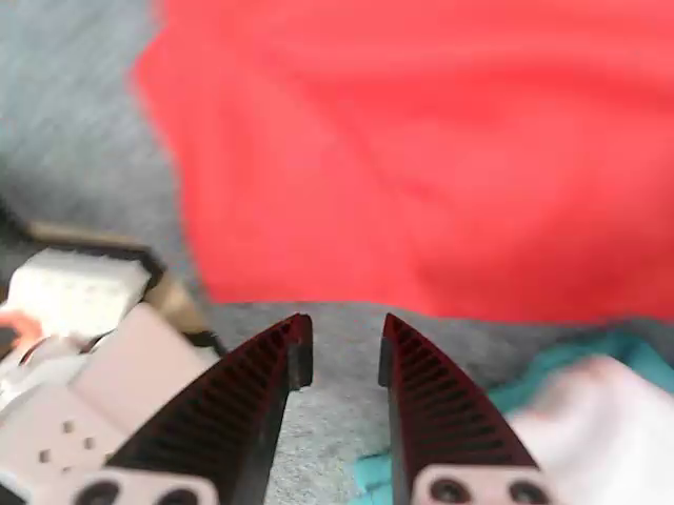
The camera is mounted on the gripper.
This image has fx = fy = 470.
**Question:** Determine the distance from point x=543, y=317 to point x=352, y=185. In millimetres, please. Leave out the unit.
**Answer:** 92

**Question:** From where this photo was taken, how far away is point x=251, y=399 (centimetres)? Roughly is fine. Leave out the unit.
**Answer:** 10

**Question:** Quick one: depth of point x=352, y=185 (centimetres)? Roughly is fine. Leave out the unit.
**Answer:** 17

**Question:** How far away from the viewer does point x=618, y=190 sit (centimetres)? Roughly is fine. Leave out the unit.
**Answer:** 16

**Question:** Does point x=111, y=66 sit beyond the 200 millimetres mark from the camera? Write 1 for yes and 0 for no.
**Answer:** 0

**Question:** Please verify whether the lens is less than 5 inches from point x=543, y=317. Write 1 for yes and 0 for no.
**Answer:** 0

